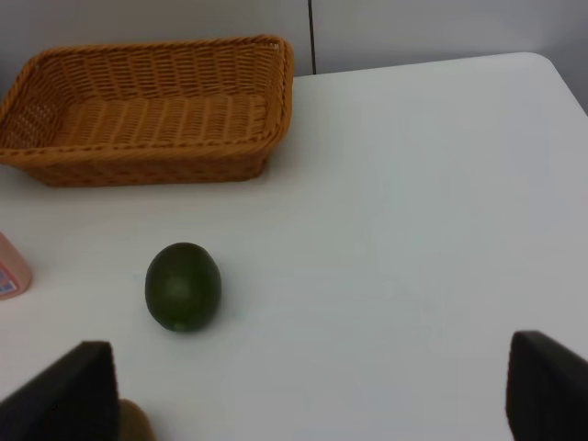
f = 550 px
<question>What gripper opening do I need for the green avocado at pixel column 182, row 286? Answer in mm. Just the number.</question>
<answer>57</answer>
